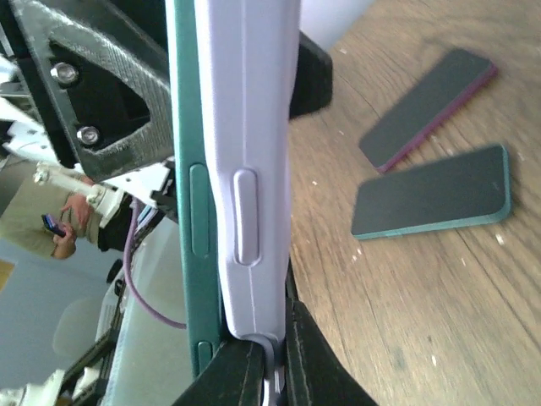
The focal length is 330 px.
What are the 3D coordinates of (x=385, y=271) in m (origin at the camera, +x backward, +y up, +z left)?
(-0.306, -0.063, -0.109)

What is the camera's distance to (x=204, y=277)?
0.213ft

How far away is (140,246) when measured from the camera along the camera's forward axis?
0.952 metres

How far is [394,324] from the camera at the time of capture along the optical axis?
10.89 inches

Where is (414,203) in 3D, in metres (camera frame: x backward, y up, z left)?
(-0.305, 0.000, -0.135)

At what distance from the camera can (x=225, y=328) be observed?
0.231 feet

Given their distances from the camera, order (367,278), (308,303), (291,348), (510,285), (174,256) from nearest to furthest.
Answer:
(291,348), (510,285), (367,278), (308,303), (174,256)

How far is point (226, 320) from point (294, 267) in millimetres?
345

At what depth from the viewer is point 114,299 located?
1324 millimetres

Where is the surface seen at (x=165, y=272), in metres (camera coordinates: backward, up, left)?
(-0.716, -0.152, 0.225)

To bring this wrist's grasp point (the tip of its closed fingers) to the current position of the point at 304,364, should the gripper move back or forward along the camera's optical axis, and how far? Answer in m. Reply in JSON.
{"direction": "back", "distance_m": 0.033}

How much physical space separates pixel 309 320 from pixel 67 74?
10.4 centimetres

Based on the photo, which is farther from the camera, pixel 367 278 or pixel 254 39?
pixel 367 278

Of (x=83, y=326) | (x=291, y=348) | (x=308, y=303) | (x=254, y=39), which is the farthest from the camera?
(x=83, y=326)

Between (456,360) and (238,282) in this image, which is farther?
(456,360)

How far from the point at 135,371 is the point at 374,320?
514mm

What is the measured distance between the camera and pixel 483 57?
31.7 centimetres

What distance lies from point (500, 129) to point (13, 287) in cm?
351.0

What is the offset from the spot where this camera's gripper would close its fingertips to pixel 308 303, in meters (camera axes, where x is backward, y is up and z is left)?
(-0.267, -0.076, -0.042)

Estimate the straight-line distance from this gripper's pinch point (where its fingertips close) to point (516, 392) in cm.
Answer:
19.9

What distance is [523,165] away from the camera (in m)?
0.254

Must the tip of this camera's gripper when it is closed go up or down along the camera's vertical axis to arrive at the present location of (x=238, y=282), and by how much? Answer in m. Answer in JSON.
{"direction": "up", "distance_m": 0.020}

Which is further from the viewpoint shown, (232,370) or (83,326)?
(83,326)

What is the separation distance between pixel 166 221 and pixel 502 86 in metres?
0.772

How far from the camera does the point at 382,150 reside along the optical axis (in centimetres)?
36.9

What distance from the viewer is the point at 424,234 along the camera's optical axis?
0.292 m

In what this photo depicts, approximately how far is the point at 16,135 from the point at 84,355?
0.649m
